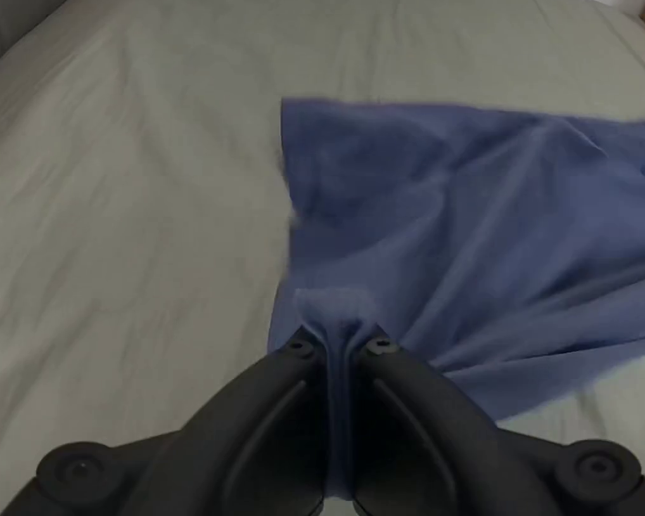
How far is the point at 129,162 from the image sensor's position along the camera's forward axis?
0.260 metres

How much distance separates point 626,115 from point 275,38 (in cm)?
45.4

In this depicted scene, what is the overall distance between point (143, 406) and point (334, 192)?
18.4 cm

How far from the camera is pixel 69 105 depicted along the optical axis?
294 millimetres

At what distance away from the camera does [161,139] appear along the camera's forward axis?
0.894 feet

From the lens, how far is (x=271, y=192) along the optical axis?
0.251 metres

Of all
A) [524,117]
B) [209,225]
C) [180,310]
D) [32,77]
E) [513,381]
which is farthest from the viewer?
[32,77]

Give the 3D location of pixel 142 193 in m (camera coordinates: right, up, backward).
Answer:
(-0.135, 0.043, -0.246)

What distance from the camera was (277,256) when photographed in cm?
22.8

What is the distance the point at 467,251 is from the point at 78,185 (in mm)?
295

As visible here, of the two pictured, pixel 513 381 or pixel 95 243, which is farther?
pixel 95 243

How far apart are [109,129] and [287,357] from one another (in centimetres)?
29.4

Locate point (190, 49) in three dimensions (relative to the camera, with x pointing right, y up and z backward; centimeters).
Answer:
(-15.3, 22.6, -33.9)

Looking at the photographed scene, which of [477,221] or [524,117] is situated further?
[524,117]

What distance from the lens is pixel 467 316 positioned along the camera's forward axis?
7.96 inches

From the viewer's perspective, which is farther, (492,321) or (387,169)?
(387,169)

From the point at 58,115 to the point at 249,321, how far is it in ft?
0.973

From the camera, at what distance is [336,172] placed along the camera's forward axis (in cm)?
25.5

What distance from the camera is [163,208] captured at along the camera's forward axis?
241 mm

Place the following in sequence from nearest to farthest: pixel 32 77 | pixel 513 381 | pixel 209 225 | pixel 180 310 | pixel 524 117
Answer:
pixel 513 381 < pixel 180 310 < pixel 209 225 < pixel 524 117 < pixel 32 77

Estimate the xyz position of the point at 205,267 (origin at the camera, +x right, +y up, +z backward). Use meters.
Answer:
(-0.073, -0.008, -0.222)

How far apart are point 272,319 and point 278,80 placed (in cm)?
22.9

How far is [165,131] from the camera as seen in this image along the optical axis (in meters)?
0.276
